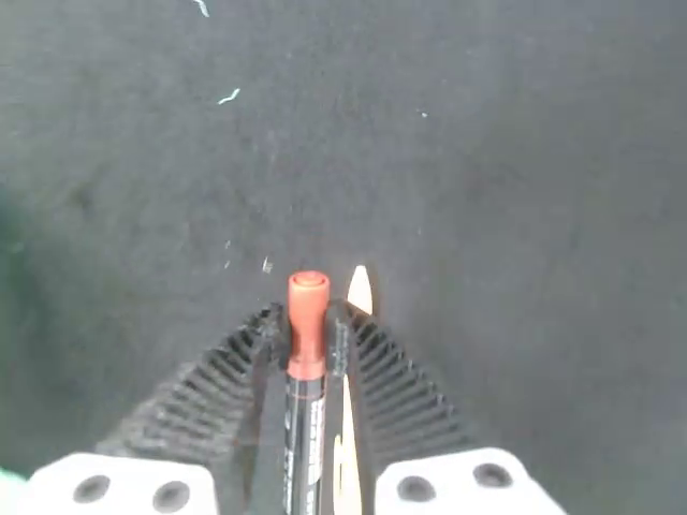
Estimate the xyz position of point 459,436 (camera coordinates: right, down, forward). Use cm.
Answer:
(2.1, 3.3, 8.6)

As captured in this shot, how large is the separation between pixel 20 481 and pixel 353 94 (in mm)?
241

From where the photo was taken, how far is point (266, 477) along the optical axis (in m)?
0.23

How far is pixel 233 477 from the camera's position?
83 millimetres

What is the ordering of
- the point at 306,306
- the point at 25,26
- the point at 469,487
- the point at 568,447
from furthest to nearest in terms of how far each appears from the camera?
the point at 568,447 → the point at 25,26 → the point at 306,306 → the point at 469,487

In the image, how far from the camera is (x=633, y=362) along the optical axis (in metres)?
0.23

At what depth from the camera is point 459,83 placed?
201 millimetres

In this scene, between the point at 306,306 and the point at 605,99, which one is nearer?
the point at 306,306

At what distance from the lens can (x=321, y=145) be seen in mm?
205

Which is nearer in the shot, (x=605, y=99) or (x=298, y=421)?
(x=298, y=421)

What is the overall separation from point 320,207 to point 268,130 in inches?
1.52

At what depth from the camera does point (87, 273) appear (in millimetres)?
214

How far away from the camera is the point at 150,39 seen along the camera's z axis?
0.636 feet

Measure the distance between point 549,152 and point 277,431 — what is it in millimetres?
170

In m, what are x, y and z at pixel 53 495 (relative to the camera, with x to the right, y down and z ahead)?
(-0.041, 0.036, 0.071)

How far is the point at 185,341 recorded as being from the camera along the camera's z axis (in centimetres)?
22.3

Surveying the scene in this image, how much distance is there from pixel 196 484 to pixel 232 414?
1.7 centimetres

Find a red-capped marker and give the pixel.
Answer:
(307, 299)
